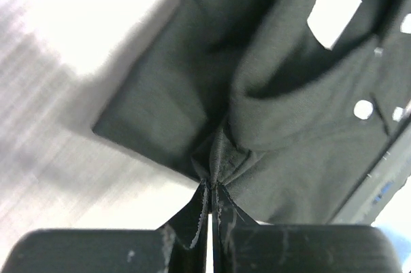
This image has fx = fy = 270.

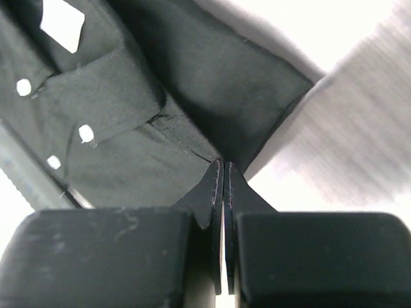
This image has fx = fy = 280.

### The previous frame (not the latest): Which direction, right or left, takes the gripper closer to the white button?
right

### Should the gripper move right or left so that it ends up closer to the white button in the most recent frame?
left

